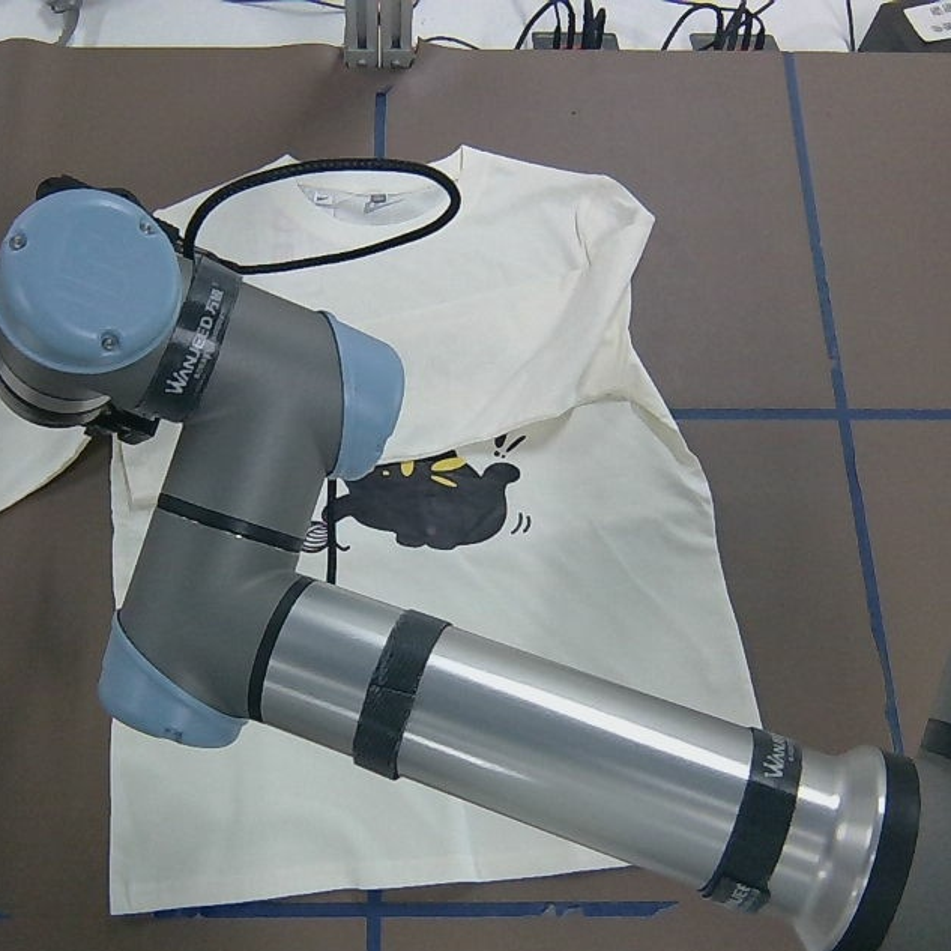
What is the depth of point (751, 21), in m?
1.143
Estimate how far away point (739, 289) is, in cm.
94.6
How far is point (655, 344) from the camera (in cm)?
92.8
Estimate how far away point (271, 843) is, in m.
0.767
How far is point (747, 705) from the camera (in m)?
0.810
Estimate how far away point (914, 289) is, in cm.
94.6
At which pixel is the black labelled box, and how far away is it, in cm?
(905, 26), 111.3 cm
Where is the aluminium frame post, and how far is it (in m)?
(376, 33), 0.991 m
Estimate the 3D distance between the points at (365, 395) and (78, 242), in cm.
14.4
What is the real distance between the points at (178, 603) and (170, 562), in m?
0.020
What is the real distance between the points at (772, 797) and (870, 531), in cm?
49.8
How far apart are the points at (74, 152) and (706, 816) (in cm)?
85.6
